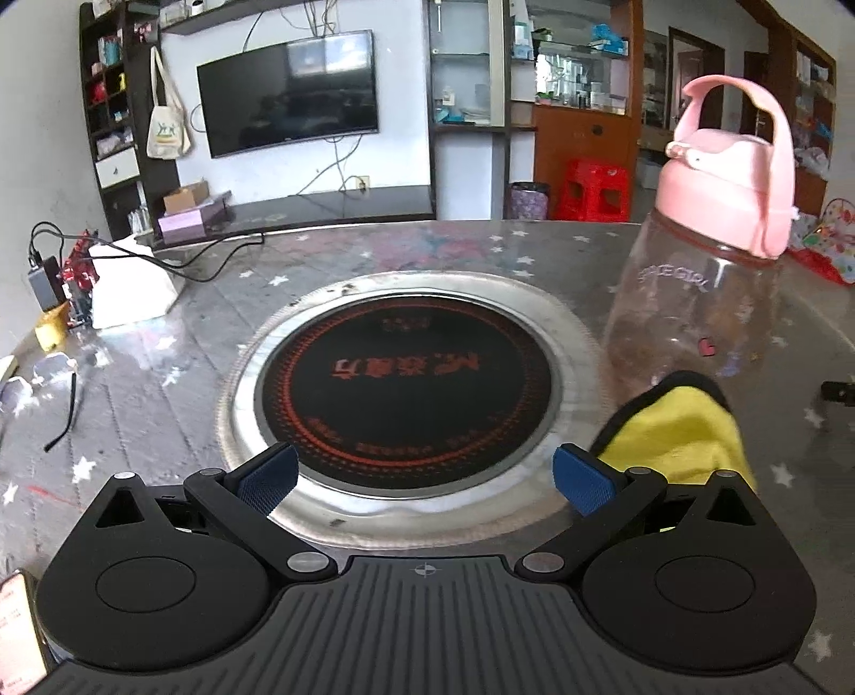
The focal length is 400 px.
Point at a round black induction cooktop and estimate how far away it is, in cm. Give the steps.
Location: (390, 392)
Endpoints: (261, 407), (551, 378)
Span in the image = sqrt((551 - 261)**2 + (407 - 378)**2) = 291 px
Actual span ~ 22.8 cm
Distance = focal length * actual span / span in the image = 400 * 22.8 / 291 = 31.3 cm
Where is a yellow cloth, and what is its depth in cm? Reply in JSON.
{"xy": [684, 435], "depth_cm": 19.5}
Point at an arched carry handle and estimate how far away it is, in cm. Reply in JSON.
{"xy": [687, 124], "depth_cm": 19.9}
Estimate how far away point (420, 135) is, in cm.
207.9
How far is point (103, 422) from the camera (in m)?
0.265
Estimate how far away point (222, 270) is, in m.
0.498
